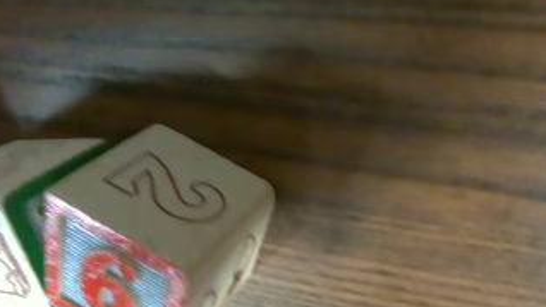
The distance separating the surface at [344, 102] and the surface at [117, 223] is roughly 4.4 cm.
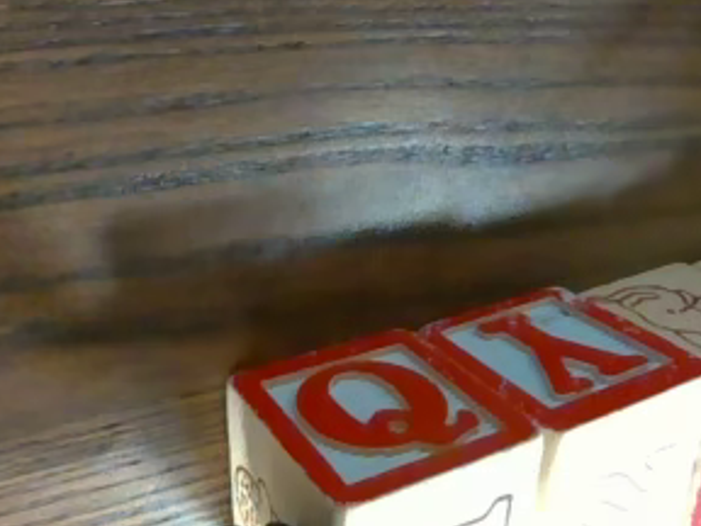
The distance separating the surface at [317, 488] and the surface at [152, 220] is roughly 3.6 cm.
